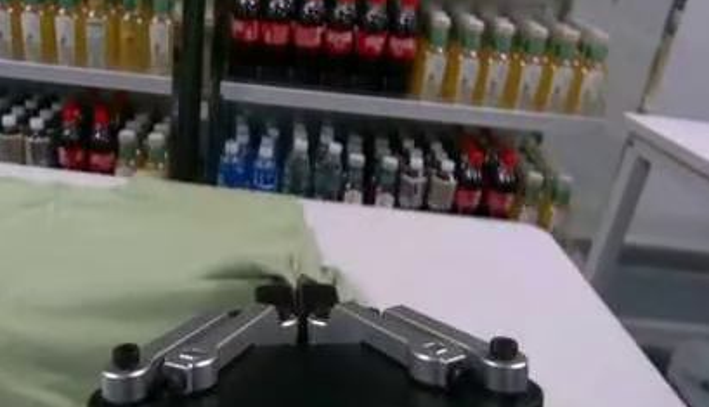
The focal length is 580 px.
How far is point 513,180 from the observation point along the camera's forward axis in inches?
55.24

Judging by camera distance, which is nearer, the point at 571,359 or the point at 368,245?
the point at 571,359

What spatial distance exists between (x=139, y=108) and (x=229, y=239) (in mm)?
1079

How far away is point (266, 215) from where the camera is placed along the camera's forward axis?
0.566m

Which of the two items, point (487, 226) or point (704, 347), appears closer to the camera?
point (487, 226)

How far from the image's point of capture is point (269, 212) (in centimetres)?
57.5

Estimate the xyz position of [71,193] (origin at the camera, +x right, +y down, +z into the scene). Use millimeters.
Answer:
(-279, -10, 537)

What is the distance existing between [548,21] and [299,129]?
2.102 ft

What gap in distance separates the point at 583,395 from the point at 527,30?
3.385 feet

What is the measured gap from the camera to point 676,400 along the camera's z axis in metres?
0.443

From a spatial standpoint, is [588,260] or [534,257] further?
[588,260]

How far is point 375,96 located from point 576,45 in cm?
45.1

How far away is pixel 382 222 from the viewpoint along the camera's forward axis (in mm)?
611

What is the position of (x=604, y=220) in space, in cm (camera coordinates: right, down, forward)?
(52.6, 3.5, 130.7)

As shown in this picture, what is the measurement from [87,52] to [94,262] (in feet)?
3.094

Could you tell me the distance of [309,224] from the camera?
22.78 inches

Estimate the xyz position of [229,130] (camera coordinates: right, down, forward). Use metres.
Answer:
(-0.330, -0.191, 1.474)

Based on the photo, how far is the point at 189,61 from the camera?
3.762ft

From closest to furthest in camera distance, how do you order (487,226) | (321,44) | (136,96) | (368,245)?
(368,245), (487,226), (321,44), (136,96)

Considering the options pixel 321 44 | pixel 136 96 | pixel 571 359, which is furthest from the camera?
pixel 136 96

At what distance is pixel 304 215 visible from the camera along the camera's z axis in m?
0.583

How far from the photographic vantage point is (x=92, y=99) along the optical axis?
4.607ft

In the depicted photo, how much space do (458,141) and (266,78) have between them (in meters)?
0.528
